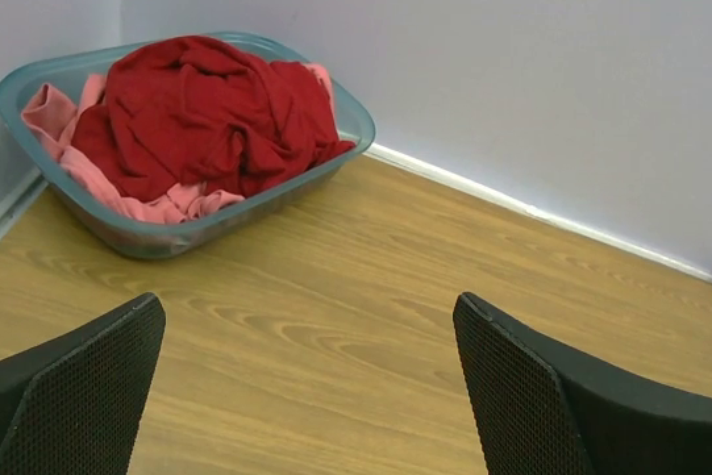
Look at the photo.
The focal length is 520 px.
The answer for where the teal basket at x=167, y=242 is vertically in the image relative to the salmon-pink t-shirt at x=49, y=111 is down.
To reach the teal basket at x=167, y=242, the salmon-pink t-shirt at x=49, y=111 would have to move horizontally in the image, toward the right.
